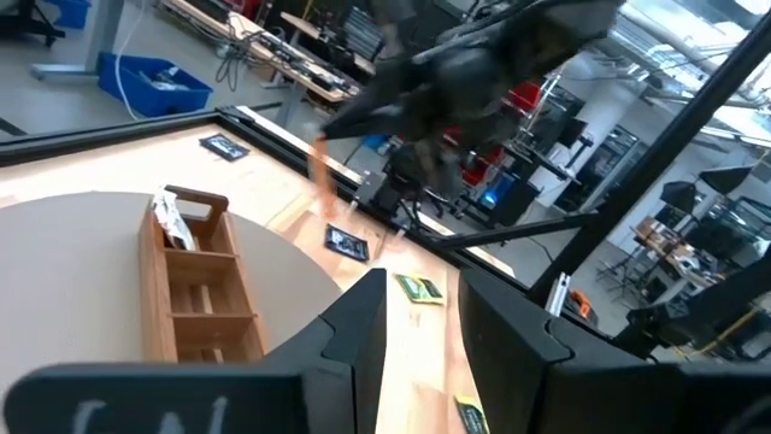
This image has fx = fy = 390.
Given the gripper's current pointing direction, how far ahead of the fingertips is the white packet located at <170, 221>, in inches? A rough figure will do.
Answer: 9
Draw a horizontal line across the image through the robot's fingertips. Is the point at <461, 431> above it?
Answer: no
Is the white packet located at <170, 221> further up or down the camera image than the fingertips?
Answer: up
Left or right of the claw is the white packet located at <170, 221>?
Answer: left
